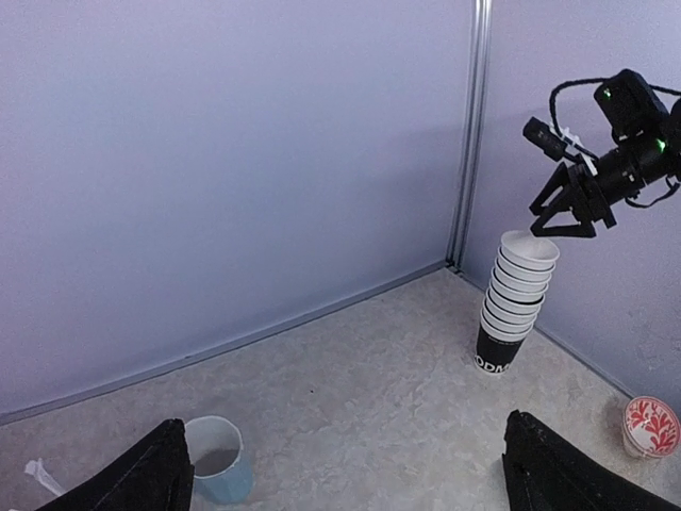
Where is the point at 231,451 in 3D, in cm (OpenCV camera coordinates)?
(-13.4, 23.8, 40.2)

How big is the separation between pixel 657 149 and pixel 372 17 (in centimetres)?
47.0

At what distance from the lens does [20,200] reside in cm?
37.9

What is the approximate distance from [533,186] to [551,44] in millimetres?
287

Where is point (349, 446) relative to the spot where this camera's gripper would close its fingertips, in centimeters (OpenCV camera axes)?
(0.9, 21.3, 38.3)

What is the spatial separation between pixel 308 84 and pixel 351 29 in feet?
0.397

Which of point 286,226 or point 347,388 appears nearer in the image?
point 347,388

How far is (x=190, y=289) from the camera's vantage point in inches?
23.09

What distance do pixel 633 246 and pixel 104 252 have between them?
0.861 meters

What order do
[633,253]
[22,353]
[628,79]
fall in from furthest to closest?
[633,253]
[22,353]
[628,79]

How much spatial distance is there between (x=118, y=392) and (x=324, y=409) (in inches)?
13.85

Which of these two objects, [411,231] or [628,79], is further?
[411,231]

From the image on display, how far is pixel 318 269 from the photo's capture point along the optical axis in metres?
0.714

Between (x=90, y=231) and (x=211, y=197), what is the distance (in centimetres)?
19.1

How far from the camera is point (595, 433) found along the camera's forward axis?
45.3 cm

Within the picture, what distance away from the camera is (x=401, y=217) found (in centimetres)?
76.9

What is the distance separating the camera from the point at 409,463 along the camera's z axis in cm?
45.1

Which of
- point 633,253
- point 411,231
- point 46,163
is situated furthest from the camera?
point 411,231

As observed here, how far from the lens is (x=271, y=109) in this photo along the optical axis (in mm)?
529

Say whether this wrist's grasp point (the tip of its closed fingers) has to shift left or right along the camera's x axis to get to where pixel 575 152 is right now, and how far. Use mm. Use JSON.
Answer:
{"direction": "right", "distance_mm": 270}

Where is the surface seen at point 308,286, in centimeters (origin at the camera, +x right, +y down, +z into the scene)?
(-6.5, 5.9, 71.8)

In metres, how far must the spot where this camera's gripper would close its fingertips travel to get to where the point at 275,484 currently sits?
0.420

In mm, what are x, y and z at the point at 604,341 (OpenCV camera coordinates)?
(522, 169, 607)

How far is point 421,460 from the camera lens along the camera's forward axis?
45.4 centimetres

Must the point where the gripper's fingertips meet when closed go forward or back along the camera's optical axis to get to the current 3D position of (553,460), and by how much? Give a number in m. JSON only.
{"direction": "back", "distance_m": 0.028}

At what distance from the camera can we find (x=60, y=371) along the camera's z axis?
1.648ft
